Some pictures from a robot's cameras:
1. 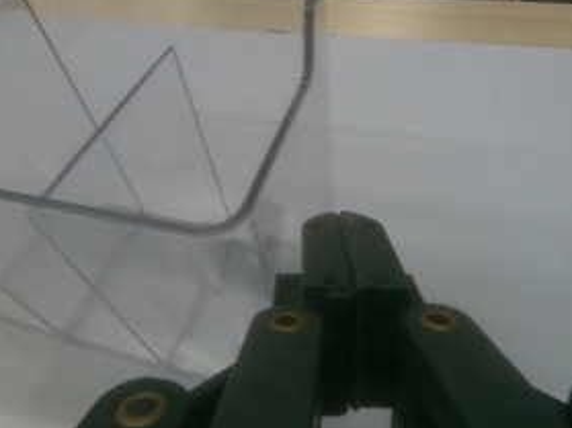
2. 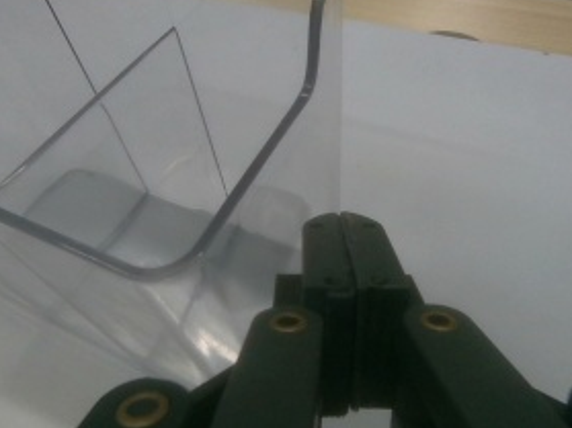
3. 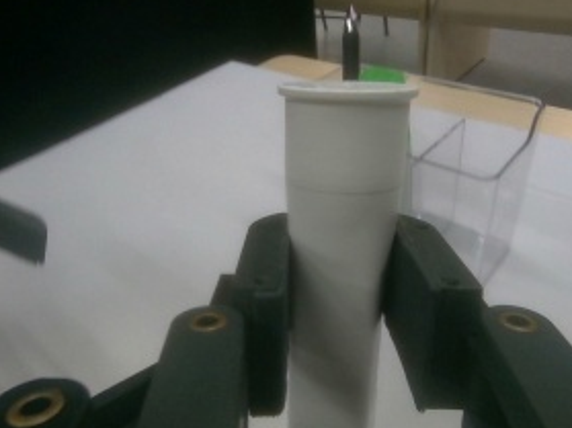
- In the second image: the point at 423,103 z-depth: 205 millimetres.
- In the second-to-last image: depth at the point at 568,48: 254 millimetres.
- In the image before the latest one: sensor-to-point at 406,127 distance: 196 millimetres.
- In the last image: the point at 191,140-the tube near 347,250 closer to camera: The tube near 347,250.
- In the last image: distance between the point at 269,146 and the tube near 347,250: 352 millimetres.
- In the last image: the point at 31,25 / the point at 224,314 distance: 894 millimetres.
